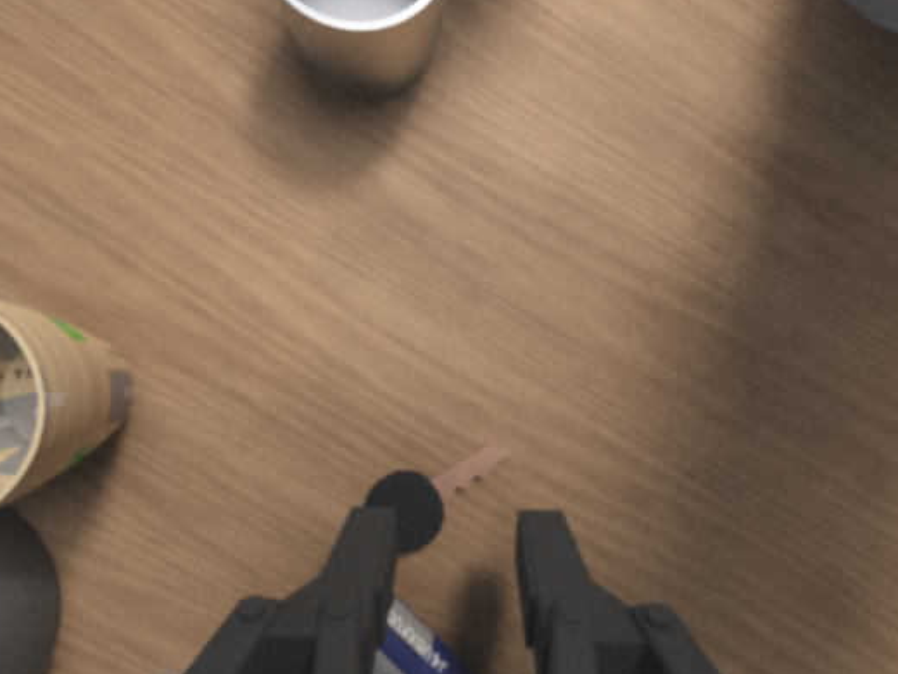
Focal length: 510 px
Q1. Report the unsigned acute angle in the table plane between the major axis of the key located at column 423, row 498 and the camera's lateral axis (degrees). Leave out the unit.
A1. 39

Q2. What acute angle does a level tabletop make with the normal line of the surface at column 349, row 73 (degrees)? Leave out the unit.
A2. 4

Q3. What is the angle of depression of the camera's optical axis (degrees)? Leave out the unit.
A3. 86

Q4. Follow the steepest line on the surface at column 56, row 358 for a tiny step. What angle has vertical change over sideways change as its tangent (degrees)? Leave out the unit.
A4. 86

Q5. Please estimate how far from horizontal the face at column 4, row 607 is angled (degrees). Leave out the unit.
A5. 86

